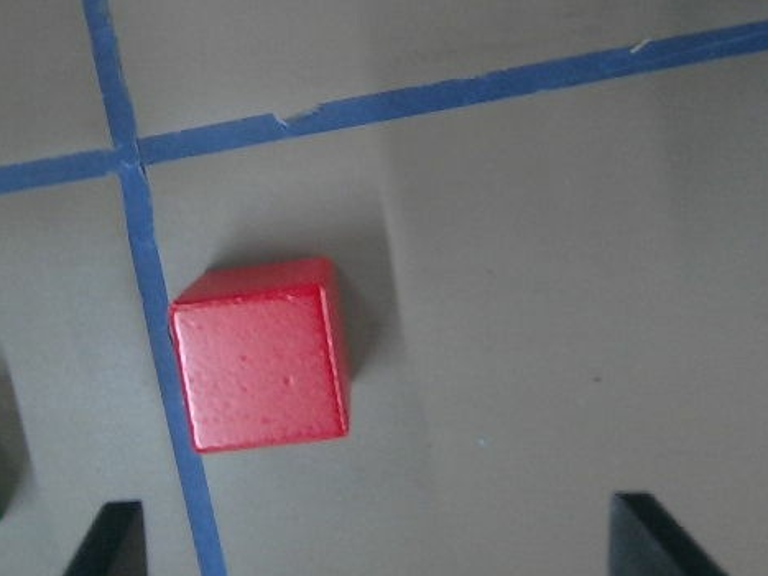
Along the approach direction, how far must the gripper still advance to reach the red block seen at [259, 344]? 7.2 centimetres
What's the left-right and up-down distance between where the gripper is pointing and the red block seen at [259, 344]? 2.9 centimetres left / 1.7 centimetres up
